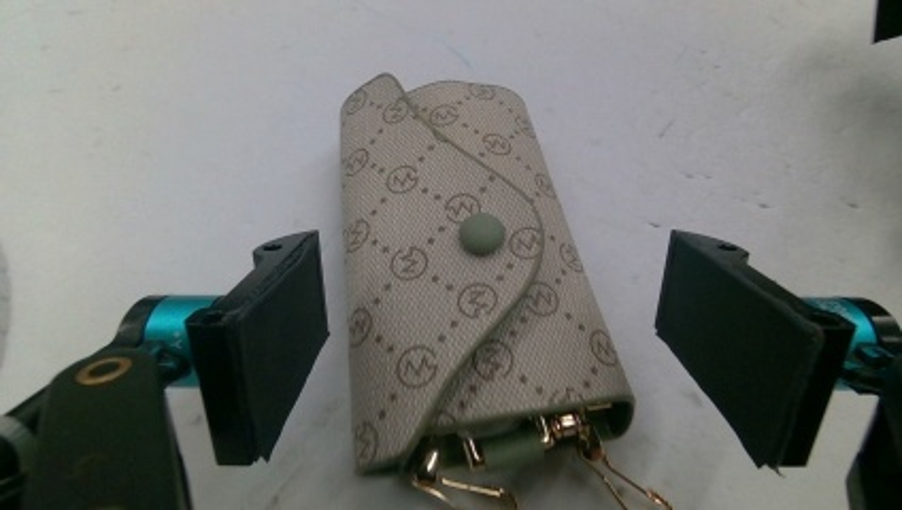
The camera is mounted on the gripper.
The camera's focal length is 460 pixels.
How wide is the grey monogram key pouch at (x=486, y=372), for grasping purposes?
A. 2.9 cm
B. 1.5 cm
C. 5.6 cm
C. 5.6 cm
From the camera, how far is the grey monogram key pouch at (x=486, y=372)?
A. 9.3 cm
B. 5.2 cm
A. 9.3 cm
